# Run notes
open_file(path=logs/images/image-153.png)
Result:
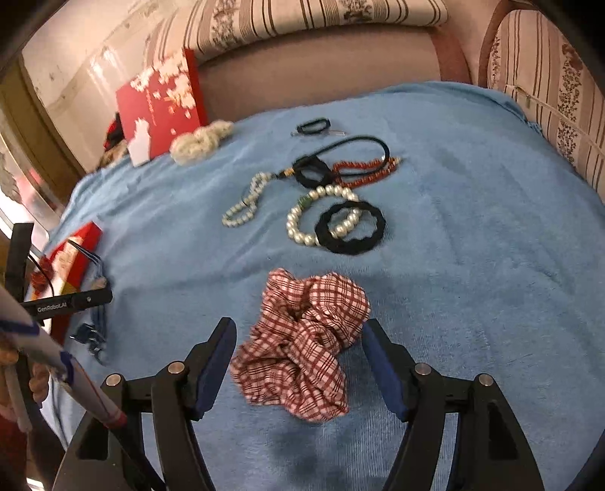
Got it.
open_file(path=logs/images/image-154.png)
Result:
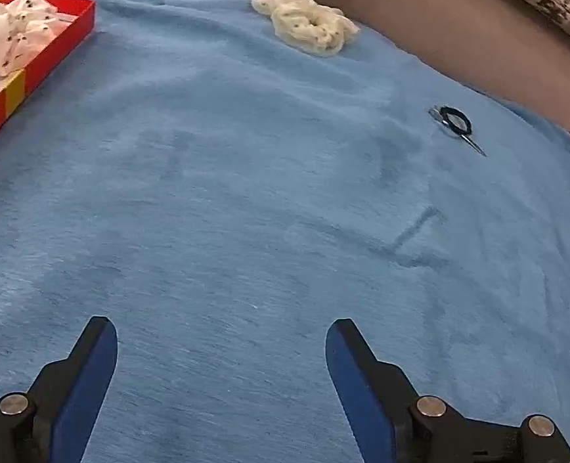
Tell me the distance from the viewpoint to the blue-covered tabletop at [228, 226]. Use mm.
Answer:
Roughly 251 millimetres.
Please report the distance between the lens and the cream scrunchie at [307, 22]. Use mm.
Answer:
That's 418 millimetres.
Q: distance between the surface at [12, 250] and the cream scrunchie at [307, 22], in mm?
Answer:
My estimate is 386 millimetres.
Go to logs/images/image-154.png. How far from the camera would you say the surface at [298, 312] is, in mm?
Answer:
Roughly 234 millimetres from the viewpoint.
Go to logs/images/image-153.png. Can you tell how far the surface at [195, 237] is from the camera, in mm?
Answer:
Roughly 226 millimetres.
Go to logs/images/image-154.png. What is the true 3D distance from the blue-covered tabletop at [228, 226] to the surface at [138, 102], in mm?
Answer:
Roughly 126 millimetres.
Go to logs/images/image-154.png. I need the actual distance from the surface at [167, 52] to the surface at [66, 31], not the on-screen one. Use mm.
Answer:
It's about 97 millimetres.
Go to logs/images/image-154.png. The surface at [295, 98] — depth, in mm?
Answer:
Estimated at 351 millimetres.
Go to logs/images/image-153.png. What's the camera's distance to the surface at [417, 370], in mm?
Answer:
69 millimetres or so.
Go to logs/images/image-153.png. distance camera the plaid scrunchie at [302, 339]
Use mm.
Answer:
It's 109 millimetres away.
